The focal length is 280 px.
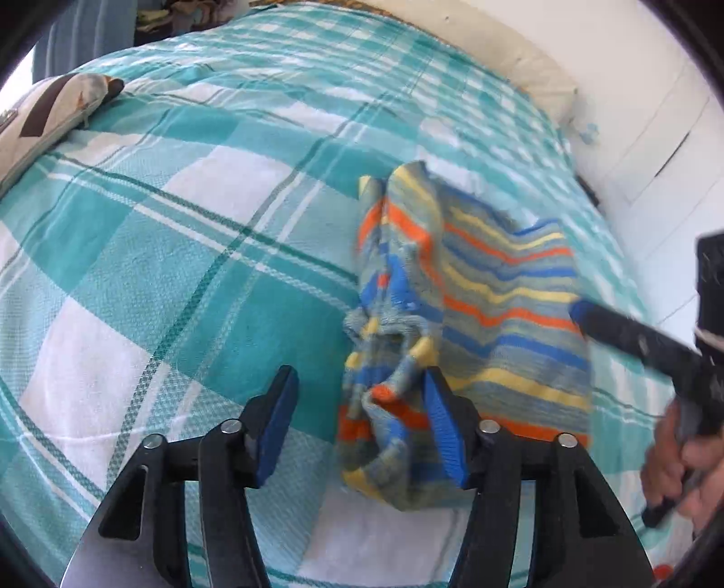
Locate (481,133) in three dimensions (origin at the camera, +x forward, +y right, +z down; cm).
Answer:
(56.7, 31.1, -42.2)

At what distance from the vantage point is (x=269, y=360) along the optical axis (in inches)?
4.87

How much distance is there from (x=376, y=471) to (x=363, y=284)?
3.98 inches

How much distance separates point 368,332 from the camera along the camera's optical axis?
0.136 m

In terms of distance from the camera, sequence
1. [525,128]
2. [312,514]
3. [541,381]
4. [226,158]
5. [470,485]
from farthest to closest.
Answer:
[525,128]
[226,158]
[541,381]
[312,514]
[470,485]

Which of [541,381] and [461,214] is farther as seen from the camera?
[461,214]

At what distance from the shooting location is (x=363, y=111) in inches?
13.04

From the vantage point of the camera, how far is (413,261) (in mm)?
143

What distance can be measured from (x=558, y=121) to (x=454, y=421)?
1779 millimetres

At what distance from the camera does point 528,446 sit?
6.7 cm

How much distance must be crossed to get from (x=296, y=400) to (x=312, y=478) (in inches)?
1.43

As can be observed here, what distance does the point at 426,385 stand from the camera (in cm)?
11.1

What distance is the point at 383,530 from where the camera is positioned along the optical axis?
0.097 metres

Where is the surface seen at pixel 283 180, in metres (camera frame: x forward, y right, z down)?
(0.190, -0.056, -0.090)

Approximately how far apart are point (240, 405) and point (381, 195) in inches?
6.63

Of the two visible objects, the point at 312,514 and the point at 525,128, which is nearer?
the point at 312,514

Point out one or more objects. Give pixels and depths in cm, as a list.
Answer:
- teal-and-white checked bedspread (181,272): 12.8 cm
- small knit garment (498,290): 18.8 cm

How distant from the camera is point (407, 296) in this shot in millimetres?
133
